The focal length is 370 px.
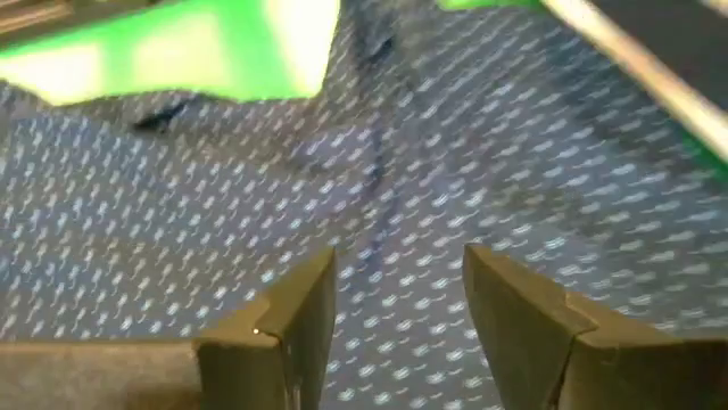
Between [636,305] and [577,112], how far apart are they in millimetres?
143

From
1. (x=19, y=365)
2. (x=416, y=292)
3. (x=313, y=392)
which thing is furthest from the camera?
(x=416, y=292)

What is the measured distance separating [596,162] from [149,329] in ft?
1.041

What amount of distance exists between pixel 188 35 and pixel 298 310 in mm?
403

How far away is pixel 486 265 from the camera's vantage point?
8.9 cm

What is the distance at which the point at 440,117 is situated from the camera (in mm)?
283

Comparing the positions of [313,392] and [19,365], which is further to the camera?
[313,392]

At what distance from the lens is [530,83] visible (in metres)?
0.291

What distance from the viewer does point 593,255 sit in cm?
23.0

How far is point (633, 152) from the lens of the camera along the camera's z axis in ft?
0.846

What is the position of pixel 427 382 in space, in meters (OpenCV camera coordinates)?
(0.035, 0.098, 0.204)

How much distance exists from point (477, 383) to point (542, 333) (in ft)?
0.511

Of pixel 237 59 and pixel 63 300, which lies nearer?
pixel 63 300

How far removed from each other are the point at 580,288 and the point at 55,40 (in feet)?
1.783

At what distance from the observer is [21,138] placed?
11.57 inches

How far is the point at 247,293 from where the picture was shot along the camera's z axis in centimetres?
23.0

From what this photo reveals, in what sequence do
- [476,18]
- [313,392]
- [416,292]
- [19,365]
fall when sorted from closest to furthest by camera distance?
1. [19,365]
2. [313,392]
3. [416,292]
4. [476,18]

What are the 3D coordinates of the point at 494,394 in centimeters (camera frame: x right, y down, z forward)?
(7.0, 10.1, 19.6)

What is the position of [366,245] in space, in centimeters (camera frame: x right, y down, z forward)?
(0.1, 2.5, 23.4)

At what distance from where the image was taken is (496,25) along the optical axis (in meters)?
0.316

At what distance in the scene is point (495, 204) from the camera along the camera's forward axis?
250 mm
